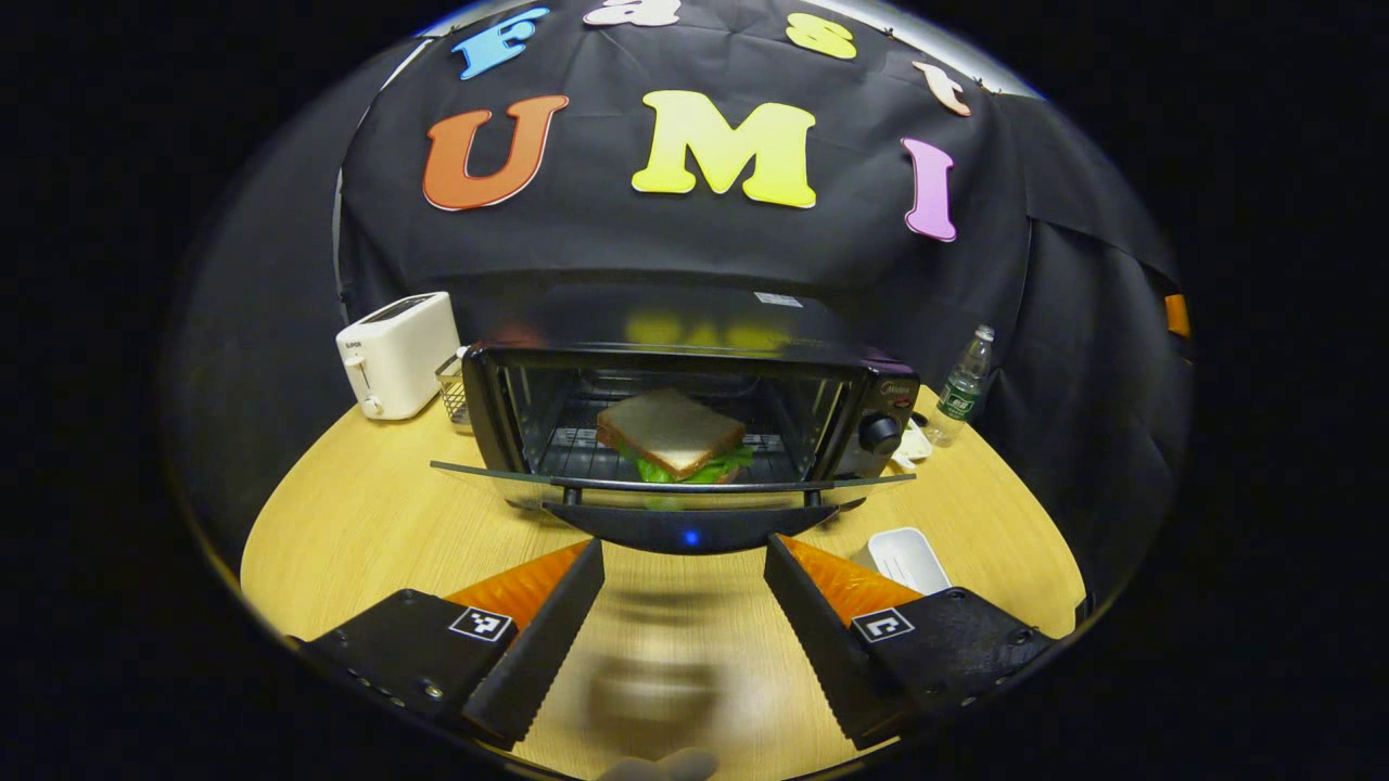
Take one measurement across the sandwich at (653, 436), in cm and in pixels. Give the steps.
Real size ≈ 12.7 cm
Edge pixels: (597, 436), (742, 436)
Apparent size = 742 - 597 = 145 px
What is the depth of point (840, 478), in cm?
25.4
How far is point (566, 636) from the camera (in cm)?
8.5
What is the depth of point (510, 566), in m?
0.225
